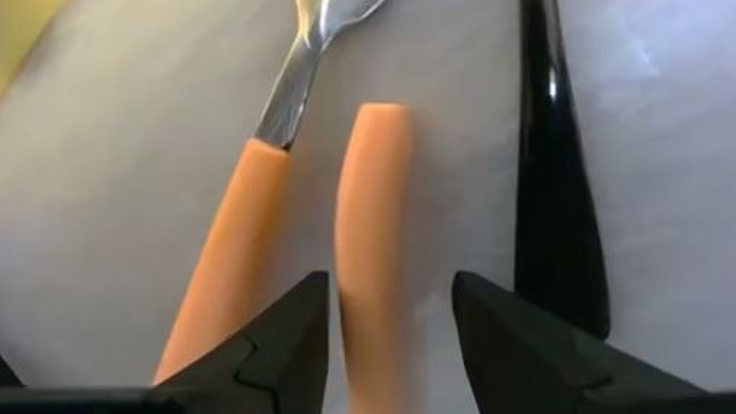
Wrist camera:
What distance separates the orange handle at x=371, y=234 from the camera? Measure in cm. Somewhere near 10.2 centimetres.
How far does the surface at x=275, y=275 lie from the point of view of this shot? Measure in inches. Roughly 4.8 inches.
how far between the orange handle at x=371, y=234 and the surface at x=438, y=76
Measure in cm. Best guess: 3.8 centimetres.
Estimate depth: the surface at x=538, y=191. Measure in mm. About 99 millimetres from the camera.
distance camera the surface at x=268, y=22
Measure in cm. Estimated at 11.2 centimetres.
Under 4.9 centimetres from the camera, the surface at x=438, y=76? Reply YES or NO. NO.
